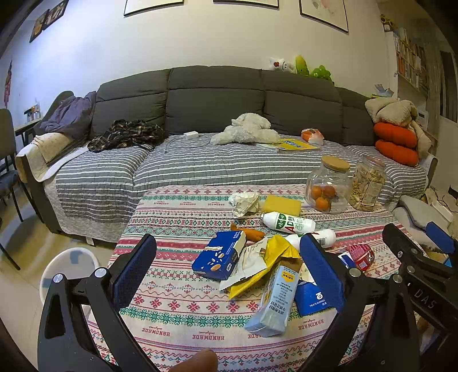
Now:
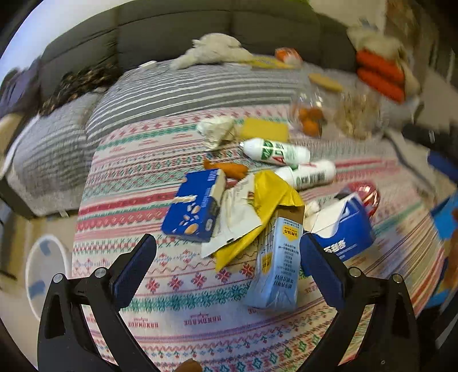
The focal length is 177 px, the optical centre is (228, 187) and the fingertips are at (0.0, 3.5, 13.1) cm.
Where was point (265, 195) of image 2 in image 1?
[273, 251]
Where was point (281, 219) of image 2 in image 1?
[282, 266]
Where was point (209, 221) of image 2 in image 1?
[230, 265]
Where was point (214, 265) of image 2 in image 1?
[227, 298]
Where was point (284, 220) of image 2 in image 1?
[283, 268]
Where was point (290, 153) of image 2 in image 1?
[299, 224]
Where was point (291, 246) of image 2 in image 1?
[287, 285]
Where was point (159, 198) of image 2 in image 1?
[192, 246]
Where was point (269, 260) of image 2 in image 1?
[269, 294]
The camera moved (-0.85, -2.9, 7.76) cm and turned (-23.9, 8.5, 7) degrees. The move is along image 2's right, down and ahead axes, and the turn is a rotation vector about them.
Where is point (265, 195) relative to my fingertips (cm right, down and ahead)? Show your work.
In image 1: (273, 251)
Lens distortion: too large to triangulate
Depth by eye: about 19.3 cm
Right of the camera = (x - centre x) * depth / focal length = (265 - 228) * 19.3 / 177 = 4.0 cm
Down from the camera = (y - centre y) * depth / focal length = (195 - 187) * 19.3 / 177 = 0.9 cm
Offset = (right, down, depth) - fingertips = (4.0, 0.9, 19.3) - (0.0, 3.5, 13.1) = (4.0, -2.6, 6.2) cm
Between the fingers? no
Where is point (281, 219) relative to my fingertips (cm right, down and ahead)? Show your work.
In image 1: (282, 266)
Lens distortion: too large to triangulate
Depth by eye: about 16.9 cm
Right of the camera: about 5.2 cm
Down from the camera: about 3.2 cm
Offset = (right, down, depth) - fingertips = (5.2, 3.2, 16.9) - (0.0, 3.5, 13.1) = (5.2, -0.3, 3.8) cm
Between the fingers? no
